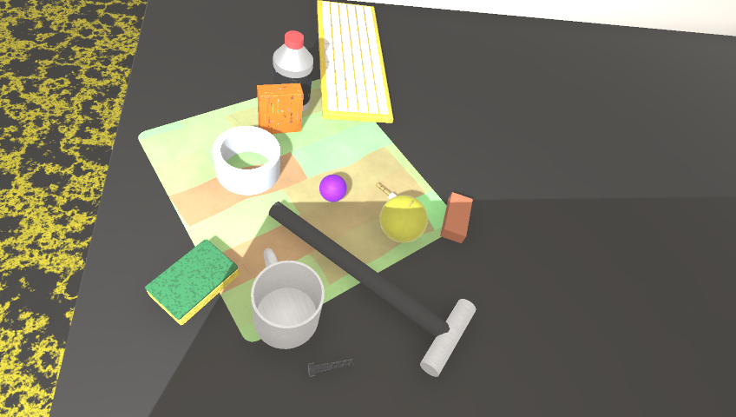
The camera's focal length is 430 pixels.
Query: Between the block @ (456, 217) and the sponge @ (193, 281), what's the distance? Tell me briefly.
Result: Roughly 39.5 centimetres in a straight line.
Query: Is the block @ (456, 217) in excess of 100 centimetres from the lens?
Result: No
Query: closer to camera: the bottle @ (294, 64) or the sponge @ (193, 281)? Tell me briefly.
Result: The sponge is closest.
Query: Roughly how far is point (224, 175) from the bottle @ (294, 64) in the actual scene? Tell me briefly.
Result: About 21.3 centimetres, straight-line.
